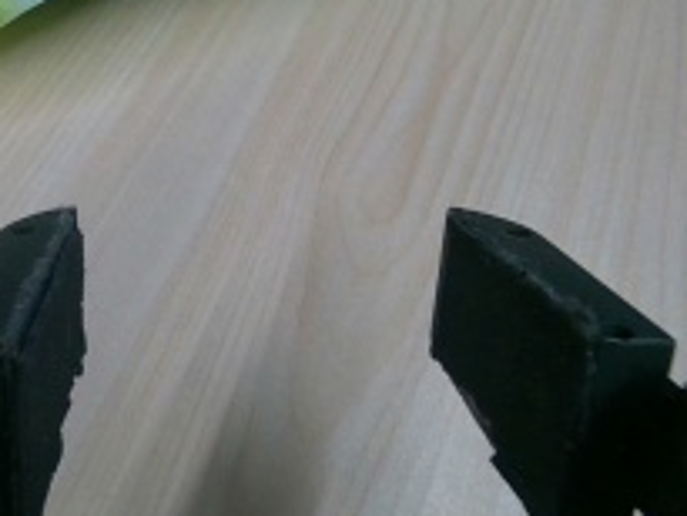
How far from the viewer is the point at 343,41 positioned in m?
0.19

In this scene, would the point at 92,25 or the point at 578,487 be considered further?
the point at 92,25

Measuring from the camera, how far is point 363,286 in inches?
6.18

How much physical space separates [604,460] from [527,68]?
139 mm

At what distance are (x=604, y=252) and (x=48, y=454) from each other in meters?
0.13

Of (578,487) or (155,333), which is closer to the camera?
(578,487)

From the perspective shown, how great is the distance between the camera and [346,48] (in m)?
0.19

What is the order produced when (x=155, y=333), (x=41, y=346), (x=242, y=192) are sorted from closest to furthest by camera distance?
(x=41, y=346)
(x=155, y=333)
(x=242, y=192)

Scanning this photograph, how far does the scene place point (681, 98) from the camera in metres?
0.20

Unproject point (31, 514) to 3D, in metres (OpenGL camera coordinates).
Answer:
(-0.033, -0.027, -0.073)

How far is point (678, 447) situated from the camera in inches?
3.01

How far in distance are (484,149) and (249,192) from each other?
2.31 inches

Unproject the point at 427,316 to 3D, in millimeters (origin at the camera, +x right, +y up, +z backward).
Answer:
(16, -12, -157)

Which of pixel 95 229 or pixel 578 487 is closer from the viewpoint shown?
pixel 578 487

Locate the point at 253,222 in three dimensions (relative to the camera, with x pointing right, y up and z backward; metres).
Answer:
(-0.020, 0.008, -0.158)

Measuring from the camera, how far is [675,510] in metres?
0.08

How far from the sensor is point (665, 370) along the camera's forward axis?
7.8 centimetres

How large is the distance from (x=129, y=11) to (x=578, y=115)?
0.383 ft

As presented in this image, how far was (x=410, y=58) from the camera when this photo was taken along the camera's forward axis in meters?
0.19

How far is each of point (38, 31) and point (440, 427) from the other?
131 mm

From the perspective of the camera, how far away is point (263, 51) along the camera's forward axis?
0.599 ft

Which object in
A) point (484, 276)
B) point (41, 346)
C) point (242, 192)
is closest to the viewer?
point (41, 346)
